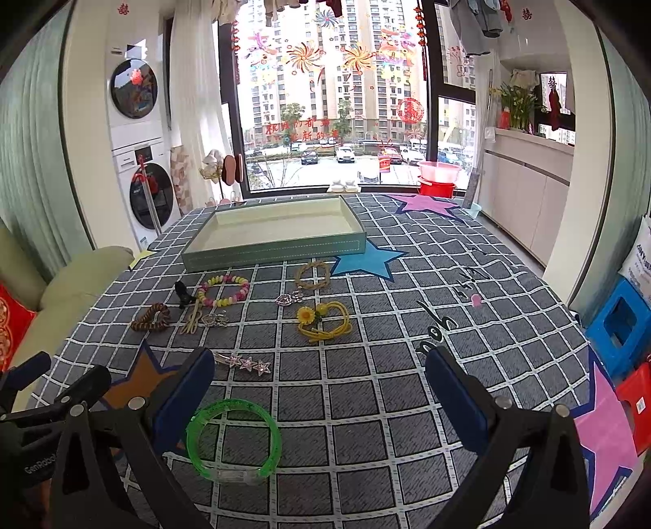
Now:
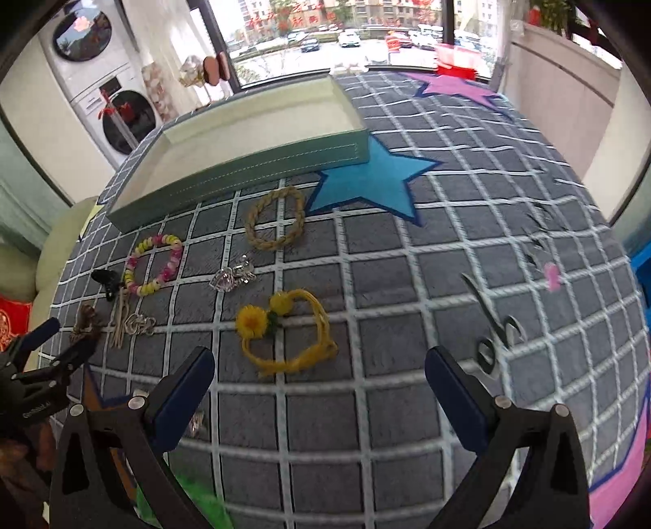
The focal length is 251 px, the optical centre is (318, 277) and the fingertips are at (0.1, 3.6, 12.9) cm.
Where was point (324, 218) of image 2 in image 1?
[341, 277]
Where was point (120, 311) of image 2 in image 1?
[194, 314]
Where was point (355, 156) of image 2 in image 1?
[357, 248]
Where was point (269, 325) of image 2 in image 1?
[316, 317]
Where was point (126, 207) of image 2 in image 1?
[196, 253]
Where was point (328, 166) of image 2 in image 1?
[341, 253]
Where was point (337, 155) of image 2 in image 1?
[347, 246]
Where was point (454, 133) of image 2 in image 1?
[418, 235]
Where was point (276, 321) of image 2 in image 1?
[318, 317]
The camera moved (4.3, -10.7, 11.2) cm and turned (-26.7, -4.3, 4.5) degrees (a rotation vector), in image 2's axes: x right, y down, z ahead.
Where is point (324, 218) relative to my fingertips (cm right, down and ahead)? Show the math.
Match in image 1: (341, 277)
Lens distortion: small
Without the rotation = (341, 277) rotated by (26.7, 4.3, -4.5) degrees = (359, 147)
Parallax in y = 147 - 218 = -71 px
Pixels from centre = 147 - 277 = -130 px
Depth = (focal length * move down - pixels from centre * move ahead) / parallax = (251 * (-10.7) - (-130) * 11.2) / (-71) = (-2685.7 - (-1456)) / (-71) = -1229.7 / (-71) = 17.3 cm
Right of the camera = (x - centre x) * depth / focal length = (324 - 318) * 17.3 / 251 = 0.4 cm
Down from the camera = (y - centre y) * depth / focal length = (218 - 277) * 17.3 / 251 = -4.1 cm
From the fingertips = (right, down, depth) - fingertips = (0.4, -4.1, 17.3) - (0.1, 3.6, 12.9) = (0.3, -7.7, 4.4) cm
Between the fingers? no
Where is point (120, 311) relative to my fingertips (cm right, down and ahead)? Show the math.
Match in image 1: (194, 314)
Lens distortion: significant, but it mostly cancels in the depth
Without the rotation = (194, 314) rotated by (26.7, 4.3, -4.5) degrees = (212, 204)
Parallax in y = 204 - 311 = -107 px
Pixels from centre = 204 - 277 = -73 px
Depth = (focal length * move down - pixels from centre * move ahead) / parallax = (251 * (-10.7) - (-73) * 11.2) / (-107) = (-2685.7 - (-817.6)) / (-107) = -1868.1 / (-107) = 17.5 cm
Right of the camera ≈ -18.2 cm
Down from the camera ≈ 3.1 cm
From the fingertips = (right, down, depth) - fingertips = (-18.2, 3.1, 17.5) - (0.1, 3.6, 12.9) = (-18.3, -0.5, 4.6) cm
Between the fingers? no
